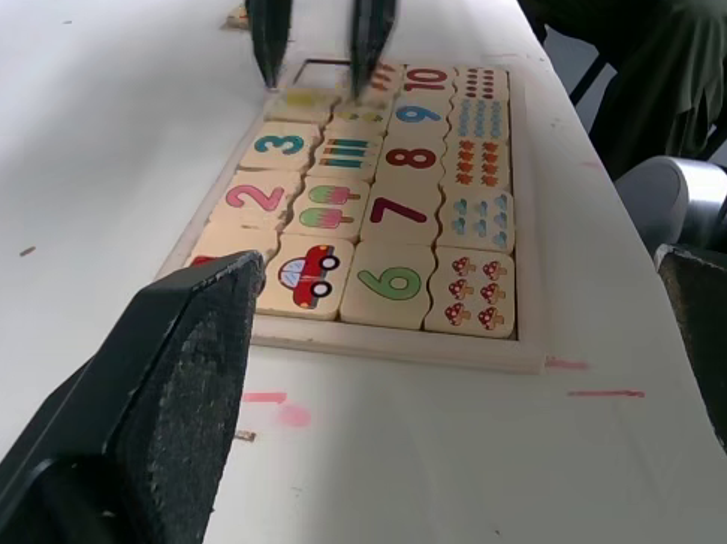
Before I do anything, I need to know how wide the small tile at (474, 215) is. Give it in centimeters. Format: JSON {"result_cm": 2.8}
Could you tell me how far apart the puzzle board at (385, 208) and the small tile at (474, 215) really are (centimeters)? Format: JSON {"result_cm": 3.4}
